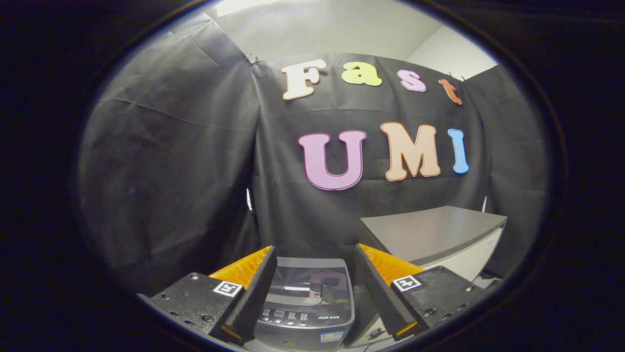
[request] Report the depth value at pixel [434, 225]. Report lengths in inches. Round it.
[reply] Approx. 12 inches
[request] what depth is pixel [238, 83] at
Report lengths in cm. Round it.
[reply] Approx. 54 centimeters
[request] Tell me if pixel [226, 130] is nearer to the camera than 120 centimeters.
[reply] Yes
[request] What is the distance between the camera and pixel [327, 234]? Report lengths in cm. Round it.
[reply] Approx. 74 centimeters
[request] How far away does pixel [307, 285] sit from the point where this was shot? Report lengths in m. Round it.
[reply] Approx. 0.43 meters
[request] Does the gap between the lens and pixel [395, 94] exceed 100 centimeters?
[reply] No
